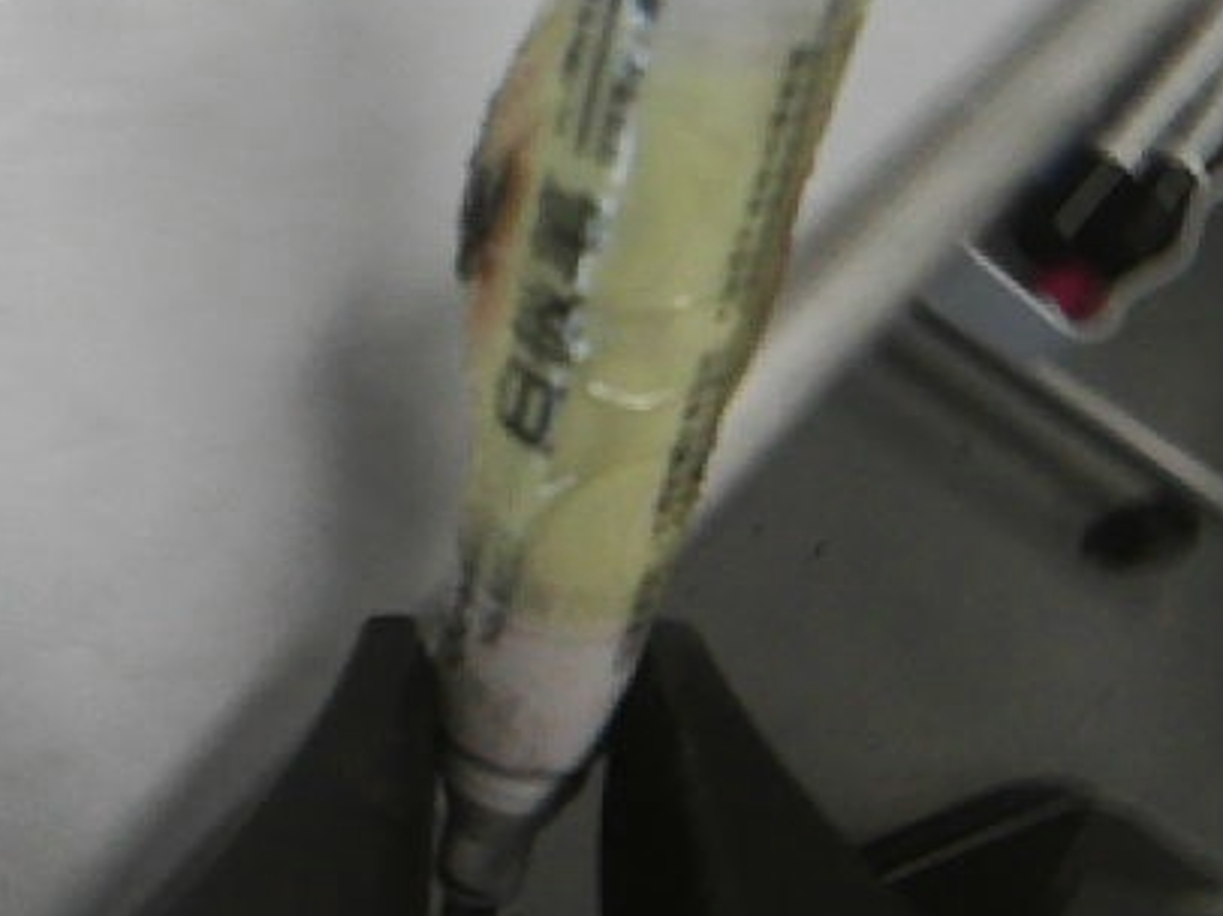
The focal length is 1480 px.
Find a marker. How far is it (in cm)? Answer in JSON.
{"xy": [652, 248], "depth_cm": 8.2}
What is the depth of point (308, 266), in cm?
13.8
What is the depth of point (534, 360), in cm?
8.8
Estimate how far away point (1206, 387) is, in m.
1.132
